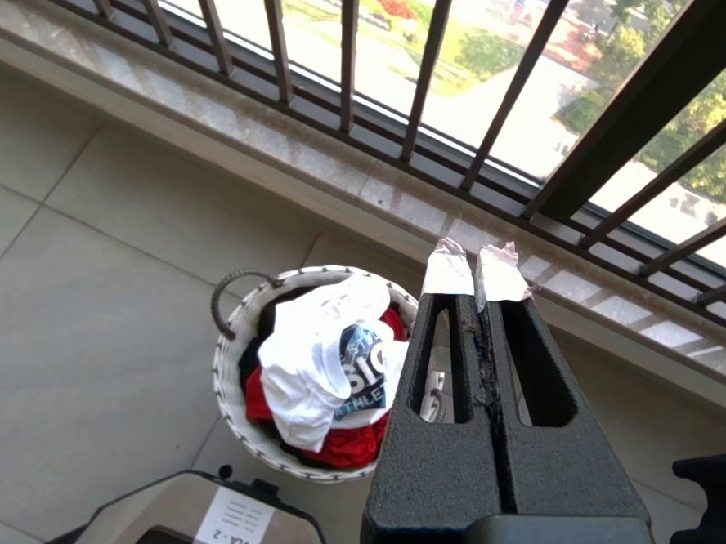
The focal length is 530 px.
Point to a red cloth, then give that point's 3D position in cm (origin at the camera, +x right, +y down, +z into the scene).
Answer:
(342, 447), at (-2.6, 25.1, 75.8)

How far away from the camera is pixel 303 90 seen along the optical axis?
86.6cm

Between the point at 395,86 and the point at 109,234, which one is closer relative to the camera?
the point at 395,86

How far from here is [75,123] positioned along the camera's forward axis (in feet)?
3.707

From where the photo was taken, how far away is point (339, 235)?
1.089 metres

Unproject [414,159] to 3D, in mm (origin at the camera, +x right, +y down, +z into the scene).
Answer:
(88, -181, 857)

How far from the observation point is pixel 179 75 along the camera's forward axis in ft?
3.064

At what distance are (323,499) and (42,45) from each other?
0.941 m

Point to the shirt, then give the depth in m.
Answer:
(318, 353), 0.707 m

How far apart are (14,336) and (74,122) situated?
431mm

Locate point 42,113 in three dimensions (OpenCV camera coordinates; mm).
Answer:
(-627, -314, 1133)

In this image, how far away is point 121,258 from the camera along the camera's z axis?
3.597 ft

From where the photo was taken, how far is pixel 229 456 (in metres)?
1.062

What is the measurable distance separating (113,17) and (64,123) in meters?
0.321

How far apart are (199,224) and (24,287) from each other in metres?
0.350

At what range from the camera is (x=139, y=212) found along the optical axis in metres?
1.105

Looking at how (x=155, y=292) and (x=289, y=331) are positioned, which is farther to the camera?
(x=155, y=292)

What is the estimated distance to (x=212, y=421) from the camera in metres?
1.069
